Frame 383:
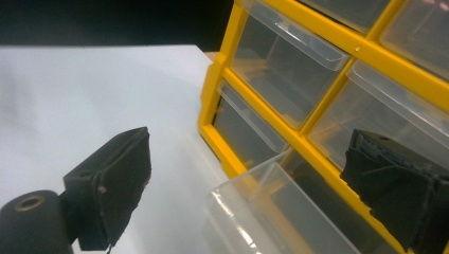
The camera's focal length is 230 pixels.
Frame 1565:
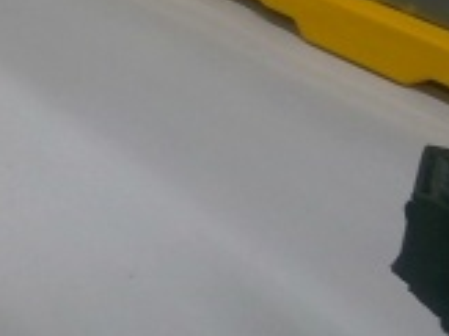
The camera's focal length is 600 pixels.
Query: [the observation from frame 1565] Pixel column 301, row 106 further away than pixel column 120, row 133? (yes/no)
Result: yes
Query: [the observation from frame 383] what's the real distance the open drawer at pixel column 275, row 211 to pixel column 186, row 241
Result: 0.097 metres
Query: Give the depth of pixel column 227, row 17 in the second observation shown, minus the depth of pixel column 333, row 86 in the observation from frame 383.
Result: 0.117 metres
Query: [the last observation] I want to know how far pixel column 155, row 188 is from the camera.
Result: 0.199 metres
